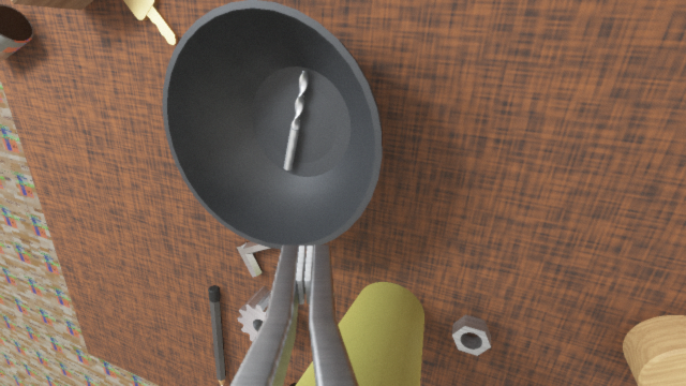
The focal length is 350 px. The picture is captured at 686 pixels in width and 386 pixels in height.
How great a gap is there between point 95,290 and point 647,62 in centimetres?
45.7

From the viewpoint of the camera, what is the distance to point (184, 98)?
18.6cm

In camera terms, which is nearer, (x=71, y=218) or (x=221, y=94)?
(x=221, y=94)

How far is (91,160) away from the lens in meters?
0.285

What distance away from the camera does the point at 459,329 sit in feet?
0.683

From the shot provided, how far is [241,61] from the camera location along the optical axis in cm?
18.8

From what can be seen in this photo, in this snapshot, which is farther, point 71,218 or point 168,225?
point 71,218

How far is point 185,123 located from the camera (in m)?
0.193

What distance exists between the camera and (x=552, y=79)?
0.155 m

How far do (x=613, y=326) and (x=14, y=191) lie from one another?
284.0 cm

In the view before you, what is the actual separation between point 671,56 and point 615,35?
0.072 ft

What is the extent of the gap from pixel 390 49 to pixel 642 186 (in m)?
0.132

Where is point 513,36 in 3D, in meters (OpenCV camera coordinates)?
(0.075, -0.069, 0.155)

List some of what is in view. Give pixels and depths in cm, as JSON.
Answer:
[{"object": "bowl", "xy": [252, 119], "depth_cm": 21.2}, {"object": "cup", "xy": [382, 337], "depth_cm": 17.8}, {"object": "hex key", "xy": [251, 257], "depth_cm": 25.4}, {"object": "pencil", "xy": [218, 332], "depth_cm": 29.8}, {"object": "nut", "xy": [472, 341], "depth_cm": 21.6}]

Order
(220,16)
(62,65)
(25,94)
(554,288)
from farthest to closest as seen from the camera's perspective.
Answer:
(25,94) > (62,65) > (554,288) > (220,16)

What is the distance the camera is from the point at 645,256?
0.168 m

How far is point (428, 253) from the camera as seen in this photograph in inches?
8.21

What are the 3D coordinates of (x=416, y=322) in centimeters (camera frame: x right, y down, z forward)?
(4.3, 7.5, 20.4)
